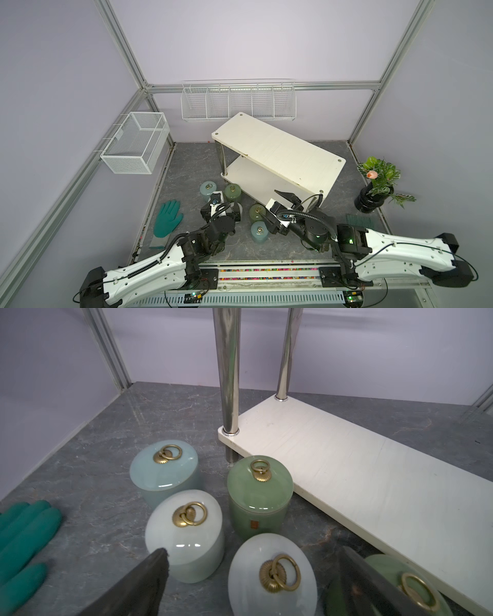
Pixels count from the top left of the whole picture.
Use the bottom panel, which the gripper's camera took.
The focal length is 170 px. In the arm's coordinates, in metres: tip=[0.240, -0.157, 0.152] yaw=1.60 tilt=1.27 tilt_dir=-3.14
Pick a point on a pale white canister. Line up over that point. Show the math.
Pale white canister: at (187, 532)
Spot straight below the gripper: (243, 584)
Gap right in the image: about -0.052 m
Gap up in the image: about 0.038 m
Image right, in the arm's axes = (cos(yaw), sin(yaw)) = (cos(1.60), sin(1.60)) = (-0.029, 1.000)
Image up, in the arm's axes = (-sin(yaw), cos(yaw)) = (-1.000, -0.029)
Move = gap right * image right + gap up * image up = -0.052 * (-0.029, 1.000) + 0.038 * (-1.000, -0.029) = (-0.036, -0.053) m
Goal = tip + move = (0.240, -0.157) + (-0.036, -0.053) = (0.204, -0.210) m
Distance to move = sqrt((-0.036)^2 + (-0.053)^2) = 0.064 m
Lined up already (within 0.02 m)? 0.064 >= 0.02, so no
